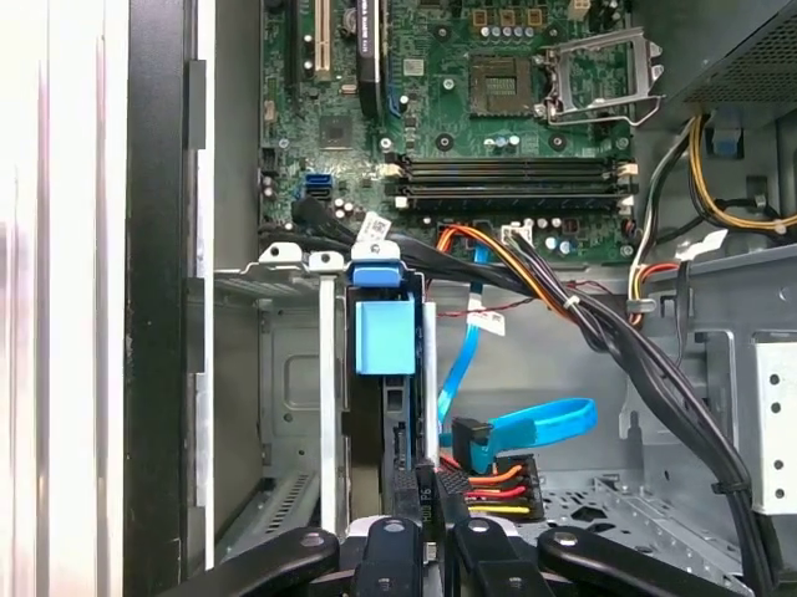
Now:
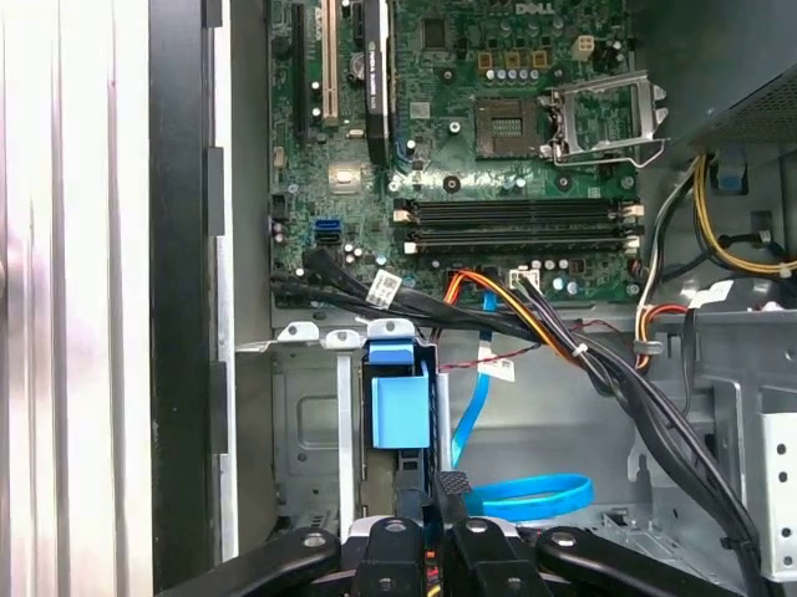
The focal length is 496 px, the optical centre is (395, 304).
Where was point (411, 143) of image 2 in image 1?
[404, 99]
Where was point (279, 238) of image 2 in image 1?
[268, 192]
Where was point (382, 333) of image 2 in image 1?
[367, 256]
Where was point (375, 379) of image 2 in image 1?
[359, 303]
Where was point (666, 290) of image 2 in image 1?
[660, 253]
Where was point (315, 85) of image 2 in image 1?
[308, 38]
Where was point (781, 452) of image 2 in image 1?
[774, 382]
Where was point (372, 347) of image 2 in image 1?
[357, 270]
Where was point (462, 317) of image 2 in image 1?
[453, 266]
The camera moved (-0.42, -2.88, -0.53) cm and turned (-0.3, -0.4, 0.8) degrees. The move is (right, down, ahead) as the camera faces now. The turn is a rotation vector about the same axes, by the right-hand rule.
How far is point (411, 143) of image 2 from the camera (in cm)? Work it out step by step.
Same point in image 1: (404, 99)
Lens distortion: small
Without the rotation = (404, 99) rotated by (0.3, 0.4, -0.8) degrees = (405, 96)
Disparity in y = 96 - 143 = -47 px
Pixels from centre = 96 - 304 = -208 px
Depth = (focal length · move down - pixels from centre · move ahead) / disparity = (496 · (-2.88) - (-208) · (-0.53)) / (-47) = (-1428.48 - 110.24) / (-47) = -1538.72 / (-47) = 32.7 cm
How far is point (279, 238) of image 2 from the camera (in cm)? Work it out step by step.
Same point in image 1: (268, 192)
Lens distortion: small
Without the rotation = (268, 192) rotated by (0.3, 0.4, -0.8) degrees = (270, 191)
Disparity in y = 191 - 238 = -47 px
Pixels from centre = 191 - 304 = -113 px
Depth = (focal length · move down - pixels from centre · move ahead) / disparity = (496 · (-2.88) - (-113) · (-0.53)) / (-47) = (-1428.48 - 59.89) / (-47) = -1488.37 / (-47) = 31.7 cm
